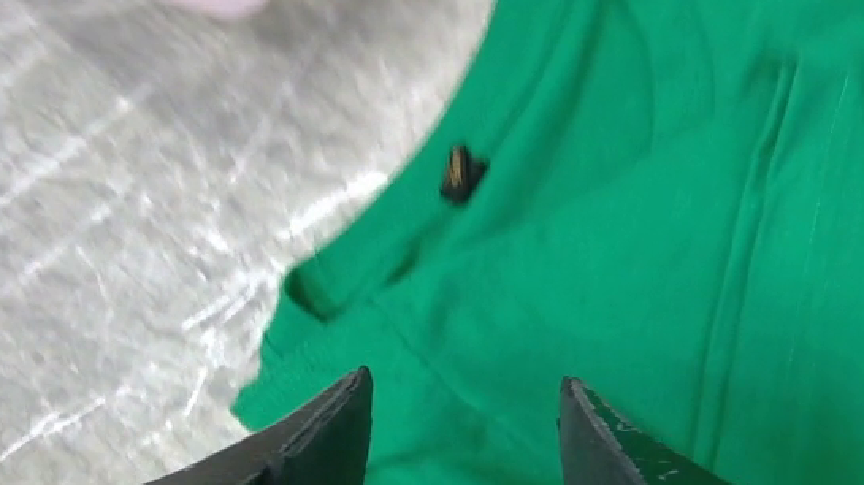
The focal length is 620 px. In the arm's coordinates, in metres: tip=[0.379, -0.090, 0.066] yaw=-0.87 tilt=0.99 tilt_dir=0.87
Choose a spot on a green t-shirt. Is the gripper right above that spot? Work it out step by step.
Green t-shirt: pixel (745, 248)
Spot straight below the gripper: (510, 383)
Error right in the image: about 0.071 m
Error up in the image: about 0.041 m
Image right, in the arm's axes = (cos(yaw), sin(yaw)) = (cos(-0.87), sin(-0.87)) = (0.645, -0.764)
Image up, in the arm's axes = (-sin(yaw), cos(yaw)) = (0.764, 0.645)
Move = error right * image right + error up * image up = 0.071 * (0.645, -0.764) + 0.041 * (0.764, 0.645) = (0.077, -0.028) m
New position = tip + move = (0.379, -0.090) + (0.077, -0.028) = (0.456, -0.118) m
Distance to move = sqrt(0.077^2 + (-0.028)^2) = 0.082 m
Lined up (within 0.02 m)? 0.082 >= 0.02, so no
